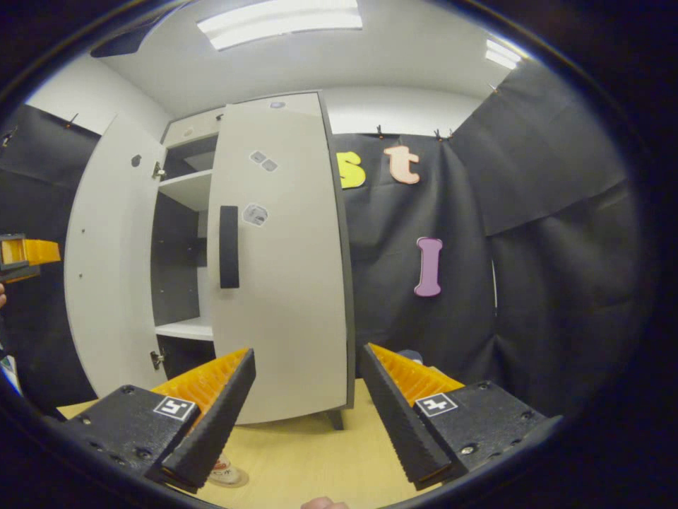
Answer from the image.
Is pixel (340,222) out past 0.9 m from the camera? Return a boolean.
False
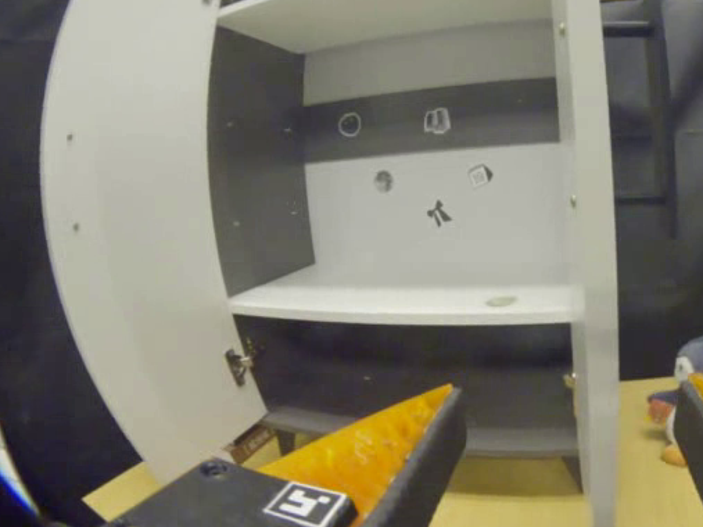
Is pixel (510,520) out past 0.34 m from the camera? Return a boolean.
True
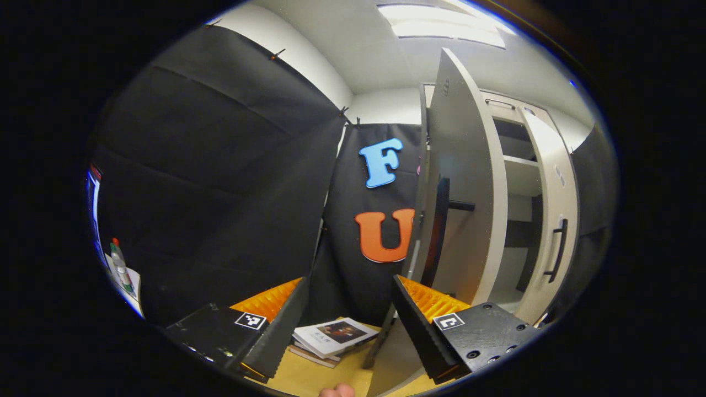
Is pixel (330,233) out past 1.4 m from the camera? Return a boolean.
False
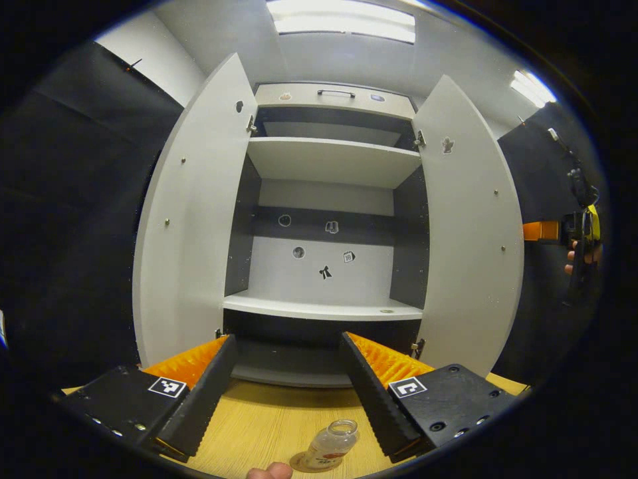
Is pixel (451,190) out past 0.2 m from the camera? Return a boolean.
True
